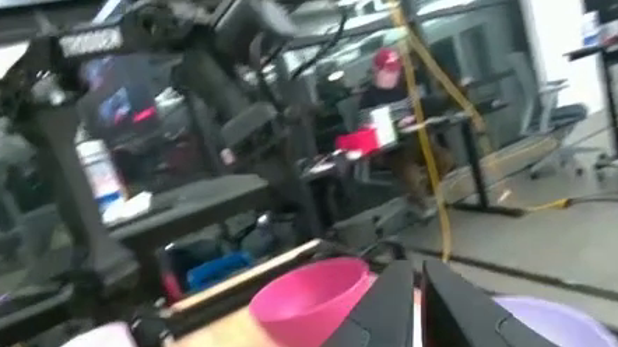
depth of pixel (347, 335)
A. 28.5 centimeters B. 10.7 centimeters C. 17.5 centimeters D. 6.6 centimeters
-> D
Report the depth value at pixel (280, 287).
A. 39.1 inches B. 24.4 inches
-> B
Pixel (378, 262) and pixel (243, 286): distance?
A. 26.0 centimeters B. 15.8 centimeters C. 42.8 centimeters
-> A
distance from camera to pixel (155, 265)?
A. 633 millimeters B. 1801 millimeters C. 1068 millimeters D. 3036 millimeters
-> C
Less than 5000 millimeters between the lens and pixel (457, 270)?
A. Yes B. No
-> A
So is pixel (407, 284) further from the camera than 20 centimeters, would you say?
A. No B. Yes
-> A
